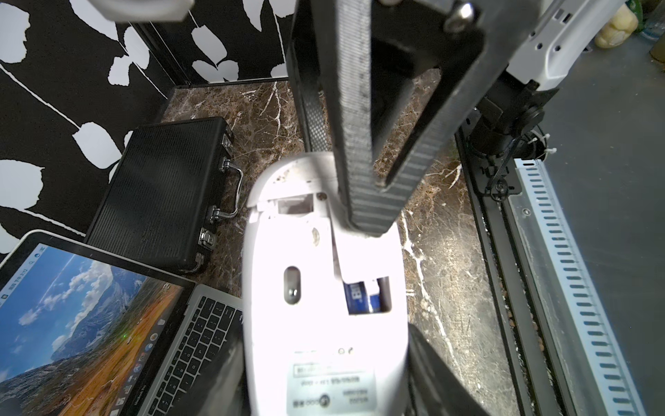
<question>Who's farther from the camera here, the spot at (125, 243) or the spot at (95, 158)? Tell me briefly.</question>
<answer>The spot at (95, 158), by depth.</answer>
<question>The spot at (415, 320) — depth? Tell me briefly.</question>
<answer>The spot at (415, 320) sits about 34.0 cm away.</answer>
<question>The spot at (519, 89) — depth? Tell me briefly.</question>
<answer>It's roughly 30.6 cm from the lens.</answer>
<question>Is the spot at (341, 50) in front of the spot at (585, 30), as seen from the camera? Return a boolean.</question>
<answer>True</answer>
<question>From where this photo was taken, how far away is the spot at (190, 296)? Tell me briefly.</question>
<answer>39.1 cm.</answer>
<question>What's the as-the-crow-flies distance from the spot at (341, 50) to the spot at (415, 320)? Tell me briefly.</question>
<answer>About 36.5 cm apart.</answer>
